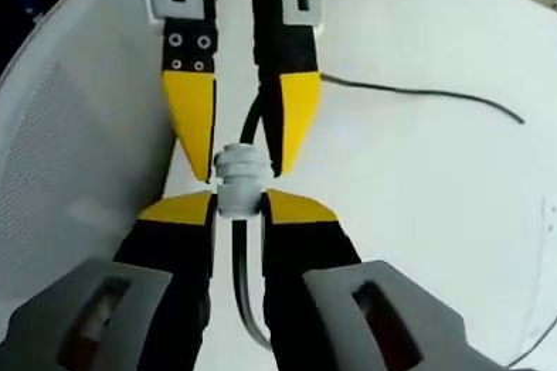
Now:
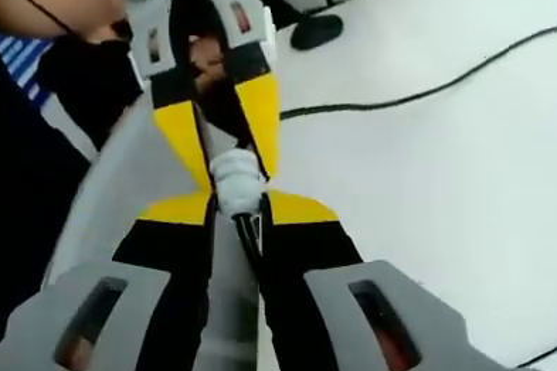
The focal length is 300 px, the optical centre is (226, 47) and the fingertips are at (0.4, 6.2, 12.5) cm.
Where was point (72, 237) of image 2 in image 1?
out of view
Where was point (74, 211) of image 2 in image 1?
[3, 90]
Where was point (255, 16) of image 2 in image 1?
out of view
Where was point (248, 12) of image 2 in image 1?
out of view
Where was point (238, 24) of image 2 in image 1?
out of view
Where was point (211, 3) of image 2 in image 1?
out of view
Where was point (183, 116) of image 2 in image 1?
[199, 90]
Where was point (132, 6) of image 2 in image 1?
out of view
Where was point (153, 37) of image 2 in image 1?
out of view
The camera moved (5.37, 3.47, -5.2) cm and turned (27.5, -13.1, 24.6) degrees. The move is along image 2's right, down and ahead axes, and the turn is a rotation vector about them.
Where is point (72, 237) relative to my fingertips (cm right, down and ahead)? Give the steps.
Match in image 1: out of view, so can't triangulate
Depth by eye ≈ 20.7 cm
Right of the camera ≈ -14.1 cm
Down from the camera ≈ 17.4 cm
Offset = (right, down, depth) − fingertips = (-14.1, 17.4, 20.7) − (0.4, 6.2, 12.5) = (-14.5, 11.2, 8.2) cm
Between the fingers? no
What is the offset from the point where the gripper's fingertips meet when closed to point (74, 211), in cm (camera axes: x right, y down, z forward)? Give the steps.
Match in image 1: (3, 90)
Lens distortion: too large to triangulate
Depth by eye ≈ 22.7 cm
Right of the camera ≈ -14.5 cm
Down from the camera ≈ 15.6 cm
Offset = (right, down, depth) − fingertips = (-14.5, 15.6, 22.7) − (0.4, 6.2, 12.5) = (-14.9, 9.4, 10.2) cm
Between the fingers? no
